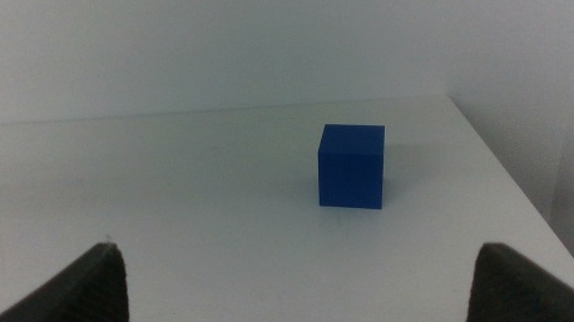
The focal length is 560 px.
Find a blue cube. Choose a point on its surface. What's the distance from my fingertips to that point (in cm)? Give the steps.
Where the fingertips would meet: at (294, 291), depth: about 11.9 cm
Blue cube: at (352, 166), depth: about 44.1 cm
Forward = object depth - fingertip depth = 44.1 - 11.9 = 32.2 cm
Right of the fingertips: about 6.5 cm
Down from the fingertips: about -1.0 cm
Distance = sqrt(forward^2 + right^2 + down^2) = sqrt(32.2^2 + 6.5^2 + (-1.0)^2) = 32.9 cm
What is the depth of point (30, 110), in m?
0.65
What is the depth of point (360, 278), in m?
0.38
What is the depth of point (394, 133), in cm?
58.0
